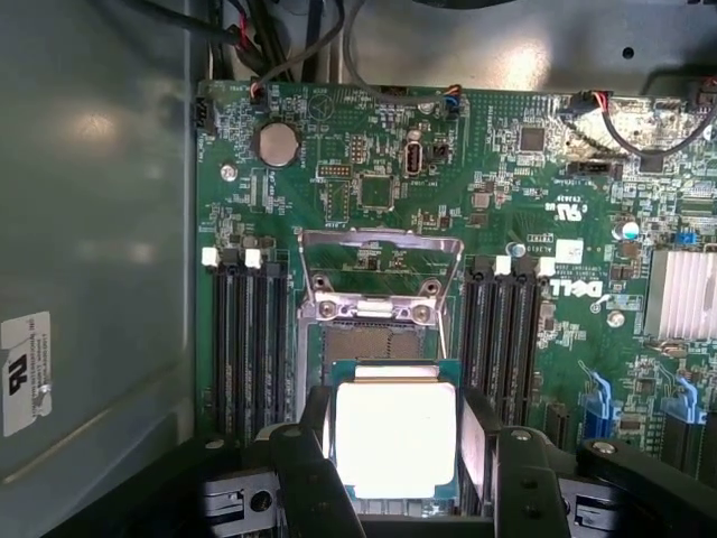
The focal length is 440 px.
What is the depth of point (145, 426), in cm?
18.4
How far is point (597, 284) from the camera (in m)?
0.216
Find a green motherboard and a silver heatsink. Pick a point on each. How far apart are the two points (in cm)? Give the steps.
Green motherboard: pixel (334, 191), depth ≈ 21.5 cm
Silver heatsink: pixel (680, 313), depth ≈ 20.5 cm
Gap across the image ≈ 17.4 cm
Depth gap = 21.5 − 20.5 = 1.0 cm
Total distance = √(gap across the image² + depth gap²) = √(17.4² + 1.0²) = 17.4 cm
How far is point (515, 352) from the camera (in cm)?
21.7
